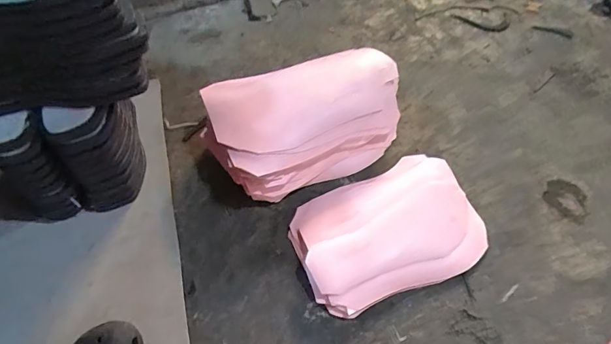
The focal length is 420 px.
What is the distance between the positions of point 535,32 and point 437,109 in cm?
29.9

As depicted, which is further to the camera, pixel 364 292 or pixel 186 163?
pixel 186 163

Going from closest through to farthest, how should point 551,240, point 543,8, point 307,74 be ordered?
point 551,240, point 307,74, point 543,8

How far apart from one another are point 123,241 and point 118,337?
0.166m

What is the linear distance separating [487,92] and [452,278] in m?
0.367

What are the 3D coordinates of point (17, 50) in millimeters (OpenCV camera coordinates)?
(-351, -148, 510)

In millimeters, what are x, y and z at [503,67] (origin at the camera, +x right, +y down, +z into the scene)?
(371, -195, 784)

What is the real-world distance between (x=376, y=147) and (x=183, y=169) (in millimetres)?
322

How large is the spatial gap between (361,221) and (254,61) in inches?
17.22

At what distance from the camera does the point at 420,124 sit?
0.724m

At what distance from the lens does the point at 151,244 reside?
0.597m

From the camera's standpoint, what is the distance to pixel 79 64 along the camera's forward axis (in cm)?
54.4

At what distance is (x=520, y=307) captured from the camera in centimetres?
53.0

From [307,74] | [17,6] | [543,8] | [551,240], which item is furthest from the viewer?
[543,8]

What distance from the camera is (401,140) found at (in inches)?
27.66

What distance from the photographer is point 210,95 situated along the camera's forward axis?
66.2 cm

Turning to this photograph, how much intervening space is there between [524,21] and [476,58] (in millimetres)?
157

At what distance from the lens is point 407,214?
0.589m

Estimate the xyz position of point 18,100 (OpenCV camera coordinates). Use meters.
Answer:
(-0.385, -0.096, 0.562)

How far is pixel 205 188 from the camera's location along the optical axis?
67.8 cm

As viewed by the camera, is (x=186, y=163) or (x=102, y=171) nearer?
(x=102, y=171)

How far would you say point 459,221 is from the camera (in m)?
0.581

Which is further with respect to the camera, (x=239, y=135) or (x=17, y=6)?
(x=239, y=135)
